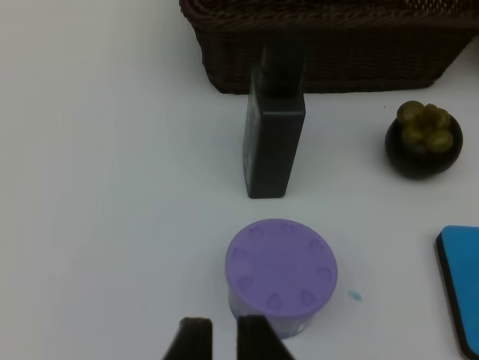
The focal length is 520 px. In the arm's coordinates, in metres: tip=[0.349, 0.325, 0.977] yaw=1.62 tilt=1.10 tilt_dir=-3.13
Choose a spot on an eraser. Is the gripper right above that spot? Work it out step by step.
Eraser: at (460, 287)
Where the gripper would land: below the picture
Offset right in the picture ≈ 0.200 m
Offset up in the picture ≈ 0.147 m
Picture right, in the arm's axes = (cos(yaw), sin(yaw)) = (cos(1.62), sin(1.62)) = (-0.049, 0.999)
Picture up, in the arm's axes = (-sin(yaw), cos(yaw)) = (-0.999, -0.049)
Move = offset right · picture right + offset up · picture up = 0.200 · (-0.049, 0.999) + 0.147 · (-0.999, -0.049) = (-0.157, 0.193) m
New position = tip + move = (0.349, 0.325) + (-0.157, 0.193) = (0.192, 0.518) m
Length of the move = √((-0.157)² + 0.193²) = 0.249 m
Lined up (within 0.02 m)? 0.249 ≥ 0.02, so no
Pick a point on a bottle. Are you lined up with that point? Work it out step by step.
Bottle: at (274, 136)
Where the gripper would land: below the picture
Offset right in the picture ≈ 0.056 m
Offset up in the picture ≈ 0.230 m
Picture right, in the arm's axes = (cos(yaw), sin(yaw)) = (cos(1.62), sin(1.62)) = (-0.049, 0.999)
Picture up, in the arm's axes = (-sin(yaw), cos(yaw)) = (-0.999, -0.049)
Move = offset right · picture right + offset up · picture up = 0.056 · (-0.049, 0.999) + 0.230 · (-0.999, -0.049) = (-0.233, 0.045) m
New position = tip + move = (0.349, 0.325) + (-0.233, 0.045) = (0.116, 0.370) m
Length of the move = √((-0.233)² + 0.045²) = 0.237 m
Lined up (within 0.02 m)? 0.237 ≥ 0.02, so no
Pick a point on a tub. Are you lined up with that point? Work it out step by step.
Tub: at (282, 269)
Where the gripper would land: below the picture
Offset right in the picture ≈ 0.060 m
Offset up in the picture ≈ 0.135 m
Picture right, in the arm's axes = (cos(yaw), sin(yaw)) = (cos(1.62), sin(1.62)) = (-0.049, 0.999)
Picture up, in the arm's axes = (-sin(yaw), cos(yaw)) = (-0.999, -0.049)
Move = offset right · picture right + offset up · picture up = 0.060 · (-0.049, 0.999) + 0.135 · (-0.999, -0.049) = (-0.138, 0.053) m
New position = tip + move = (0.349, 0.325) + (-0.138, 0.053) = (0.211, 0.378) m
Length of the move = √((-0.138)² + 0.053²) = 0.148 m
Lined up (within 0.02 m)? 0.148 ≥ 0.02, so no
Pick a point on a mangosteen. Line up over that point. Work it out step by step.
Mangosteen: at (423, 140)
Where the gripper would land: below the picture
Offset right in the picture ≈ 0.185 m
Offset up in the picture ≈ 0.259 m
Picture right, in the arm's axes = (cos(yaw), sin(yaw)) = (cos(1.62), sin(1.62)) = (-0.049, 0.999)
Picture up, in the arm's axes = (-sin(yaw), cos(yaw)) = (-0.999, -0.049)
Move = offset right · picture right + offset up · picture up = 0.185 · (-0.049, 0.999) + 0.259 · (-0.999, -0.049) = (-0.268, 0.172) m
New position = tip + move = (0.349, 0.325) + (-0.268, 0.172) = (0.081, 0.497) m
Length of the move = √((-0.268)² + 0.172²) = 0.318 m
Lined up already (within 0.02 m)? 0.318 ≥ 0.02, so no
